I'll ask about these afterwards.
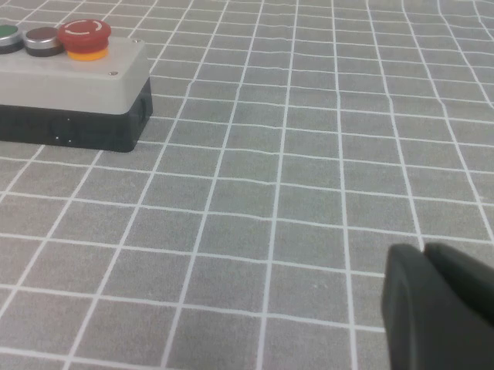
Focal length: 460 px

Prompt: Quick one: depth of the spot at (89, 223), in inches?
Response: 12.2 inches from the camera.

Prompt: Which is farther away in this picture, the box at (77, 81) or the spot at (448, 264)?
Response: The box at (77, 81), I'd say.

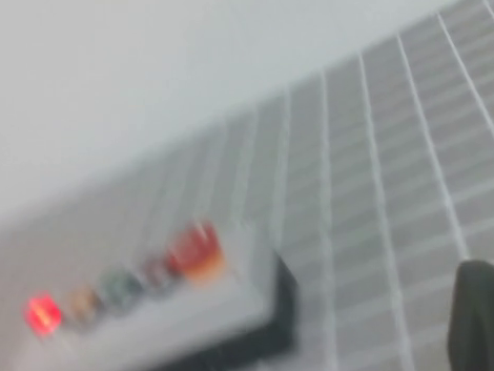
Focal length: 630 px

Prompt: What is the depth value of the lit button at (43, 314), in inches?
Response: It's 17.8 inches away.

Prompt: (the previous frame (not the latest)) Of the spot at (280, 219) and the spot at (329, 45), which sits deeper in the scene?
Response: The farther one is the spot at (329, 45).

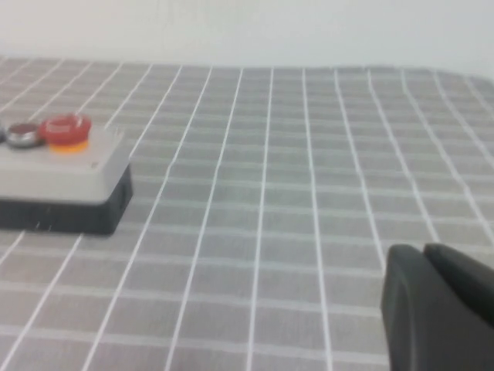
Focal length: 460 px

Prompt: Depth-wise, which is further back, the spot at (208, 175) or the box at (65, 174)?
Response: The spot at (208, 175) lies farther out.

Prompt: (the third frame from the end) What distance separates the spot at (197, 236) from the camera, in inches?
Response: About 11.9 inches.

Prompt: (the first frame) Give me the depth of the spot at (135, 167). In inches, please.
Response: Looks like 14.0 inches.

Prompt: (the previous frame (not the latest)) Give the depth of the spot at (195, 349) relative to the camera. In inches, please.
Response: Roughly 16.1 inches from the viewpoint.

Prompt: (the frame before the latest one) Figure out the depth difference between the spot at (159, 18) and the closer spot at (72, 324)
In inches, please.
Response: 12.4 inches behind.

